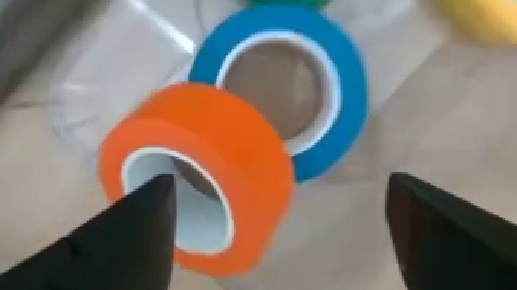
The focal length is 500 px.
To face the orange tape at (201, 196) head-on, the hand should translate 0.020 m to the left and 0.025 m down.
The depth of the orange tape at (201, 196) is 0.156 m.
